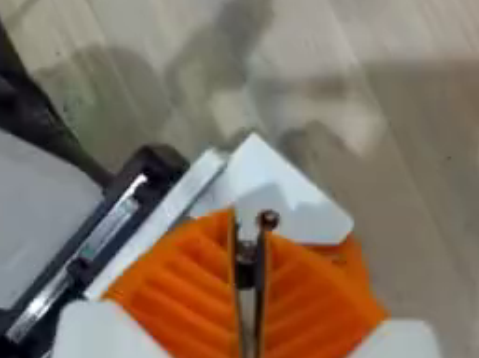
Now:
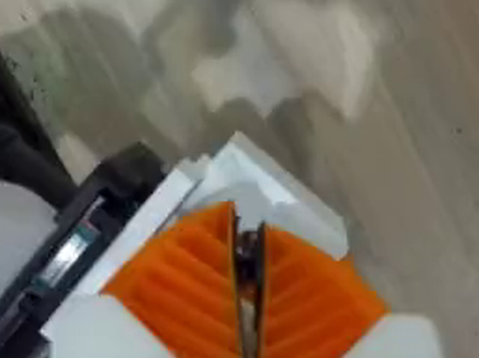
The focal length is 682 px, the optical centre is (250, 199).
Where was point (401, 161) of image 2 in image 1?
[396, 185]
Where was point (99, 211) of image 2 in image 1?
[141, 187]
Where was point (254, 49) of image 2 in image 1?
[264, 83]
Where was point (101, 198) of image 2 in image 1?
[142, 176]
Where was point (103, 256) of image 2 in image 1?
[140, 225]
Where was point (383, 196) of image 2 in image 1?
[380, 217]
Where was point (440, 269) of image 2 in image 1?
[433, 286]
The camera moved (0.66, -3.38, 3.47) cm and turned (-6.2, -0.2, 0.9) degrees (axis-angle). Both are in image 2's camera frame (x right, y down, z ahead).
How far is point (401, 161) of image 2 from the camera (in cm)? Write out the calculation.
In image 1: (396, 185)
Lens distortion: small
Corrected for the turn = (396, 185) rotated by (6.2, 0.2, -0.9) degrees = (399, 108)
Disparity in y = 108 - 161 = -53 px
Pixels from centre = 108 - 199 = -91 px
Depth = (focal length × move down - pixels from centre × move ahead) / disparity = (682 × (-3.38) - (-91) × 3.47) / (-53) = (-2305.16 - (-315.77)) / (-53) = -1989.39 / (-53) = 37.5 cm
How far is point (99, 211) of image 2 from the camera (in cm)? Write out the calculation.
In image 1: (141, 187)
Lens distortion: small
Corrected for the turn = (141, 187) rotated by (6.2, 0.2, -0.9) degrees = (142, 114)
Disparity in y = 114 - 211 = -97 px
Pixels from centre = 114 - 199 = -85 px
Depth = (focal length × move down - pixels from centre × move ahead) / disparity = (682 × (-3.38) - (-85) × 3.47) / (-97) = (-2305.16 - (-294.95)) / (-97) = -2010.21 / (-97) = 20.7 cm
